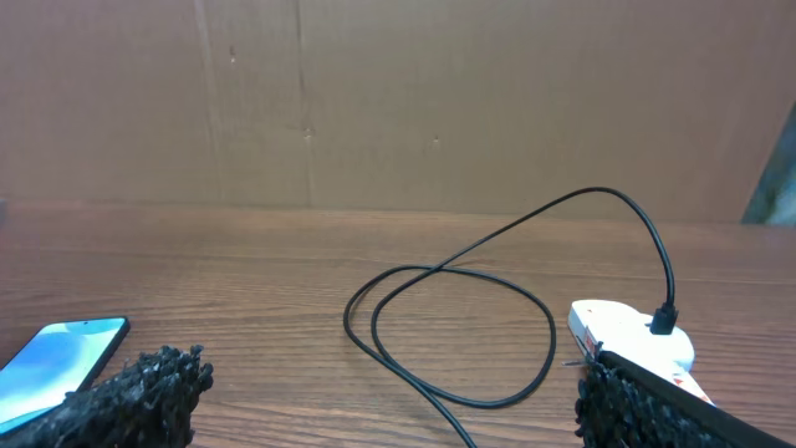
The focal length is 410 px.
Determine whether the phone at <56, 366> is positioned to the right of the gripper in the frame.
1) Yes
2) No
2

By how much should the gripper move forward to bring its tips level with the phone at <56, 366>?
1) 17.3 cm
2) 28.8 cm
1

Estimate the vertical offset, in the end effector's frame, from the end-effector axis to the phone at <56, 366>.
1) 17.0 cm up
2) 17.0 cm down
2

